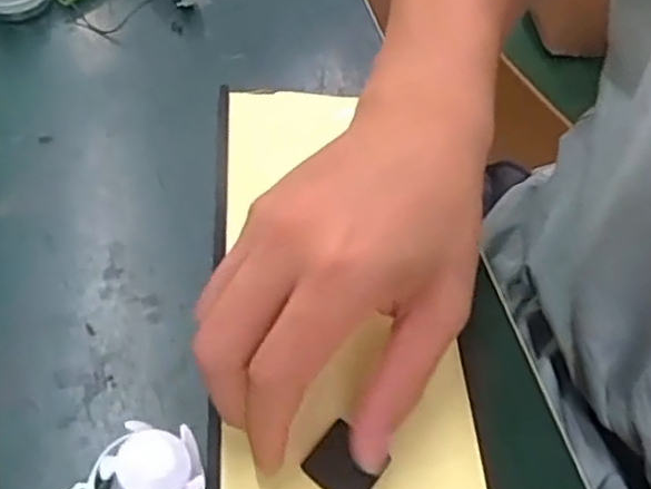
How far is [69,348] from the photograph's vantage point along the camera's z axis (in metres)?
0.307

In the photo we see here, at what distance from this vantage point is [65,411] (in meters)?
0.292

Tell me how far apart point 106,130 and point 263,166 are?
9.0 centimetres

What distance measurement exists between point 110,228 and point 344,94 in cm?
15.5

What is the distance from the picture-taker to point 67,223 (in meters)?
0.342

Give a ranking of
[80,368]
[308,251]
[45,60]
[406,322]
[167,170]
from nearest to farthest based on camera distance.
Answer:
1. [308,251]
2. [406,322]
3. [80,368]
4. [167,170]
5. [45,60]

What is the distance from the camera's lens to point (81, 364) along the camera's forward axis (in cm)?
30.4

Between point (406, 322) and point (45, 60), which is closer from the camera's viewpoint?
point (406, 322)

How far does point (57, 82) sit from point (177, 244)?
0.130 metres

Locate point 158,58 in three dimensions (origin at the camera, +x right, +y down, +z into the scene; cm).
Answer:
(-9.8, -10.8, 42.4)

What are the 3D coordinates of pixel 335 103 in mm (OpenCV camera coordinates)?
(5, -80, 416)

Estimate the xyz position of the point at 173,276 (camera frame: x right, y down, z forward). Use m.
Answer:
(-0.069, 0.014, 0.334)

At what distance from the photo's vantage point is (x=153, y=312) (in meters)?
0.323

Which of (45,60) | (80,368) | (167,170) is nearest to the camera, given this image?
(80,368)

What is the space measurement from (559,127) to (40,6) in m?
0.681

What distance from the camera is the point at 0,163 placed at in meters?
0.360

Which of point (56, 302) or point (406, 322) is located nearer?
point (406, 322)

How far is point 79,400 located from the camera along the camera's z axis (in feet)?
0.971

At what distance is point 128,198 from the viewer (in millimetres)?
356

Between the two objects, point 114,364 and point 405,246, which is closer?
point 405,246

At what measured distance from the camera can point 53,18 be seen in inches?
16.80

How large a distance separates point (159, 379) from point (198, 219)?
83 mm

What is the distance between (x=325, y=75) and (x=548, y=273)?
16.3cm
